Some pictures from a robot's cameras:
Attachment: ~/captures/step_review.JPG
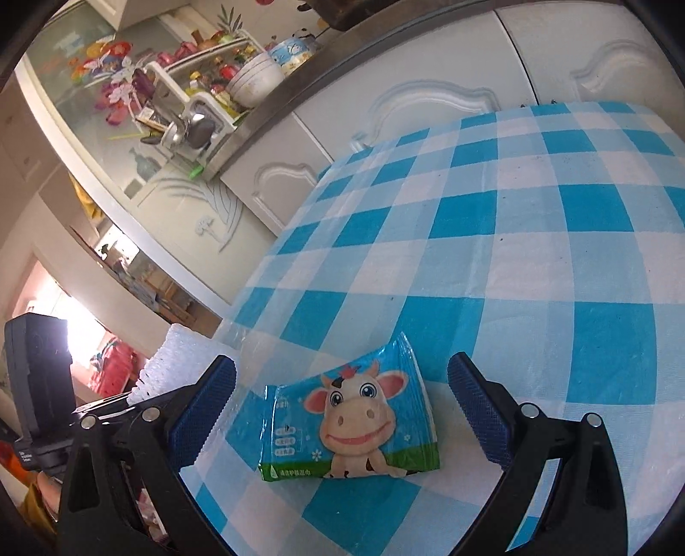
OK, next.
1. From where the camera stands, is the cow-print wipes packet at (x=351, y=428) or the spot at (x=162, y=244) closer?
The cow-print wipes packet at (x=351, y=428)
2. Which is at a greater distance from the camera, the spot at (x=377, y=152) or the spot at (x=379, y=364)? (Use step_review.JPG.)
The spot at (x=377, y=152)
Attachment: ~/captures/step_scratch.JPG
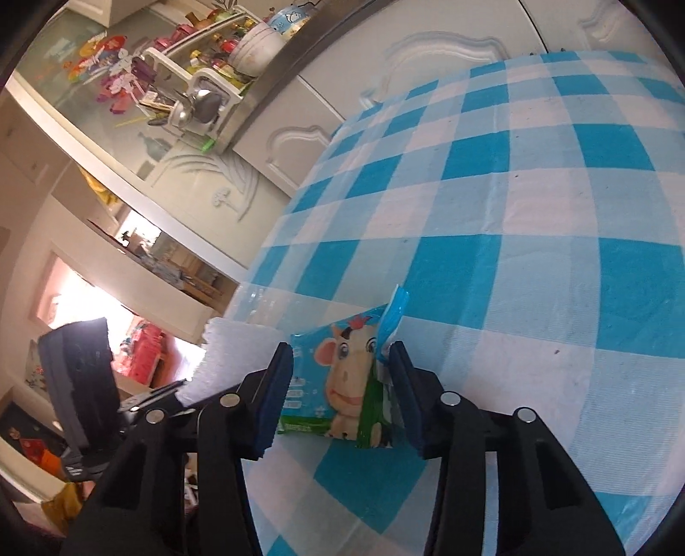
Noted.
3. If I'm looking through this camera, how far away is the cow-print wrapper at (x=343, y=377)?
12.9 cm
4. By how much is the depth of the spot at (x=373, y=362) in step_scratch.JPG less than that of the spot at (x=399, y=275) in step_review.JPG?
8.1 cm
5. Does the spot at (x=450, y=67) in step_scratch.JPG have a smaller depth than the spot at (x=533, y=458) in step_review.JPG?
Nope
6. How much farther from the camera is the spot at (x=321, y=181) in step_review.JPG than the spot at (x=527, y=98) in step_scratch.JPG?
31.5 cm
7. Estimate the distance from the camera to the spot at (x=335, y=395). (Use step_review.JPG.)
14.3 cm
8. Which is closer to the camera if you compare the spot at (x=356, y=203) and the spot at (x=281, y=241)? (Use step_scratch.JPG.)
The spot at (x=356, y=203)
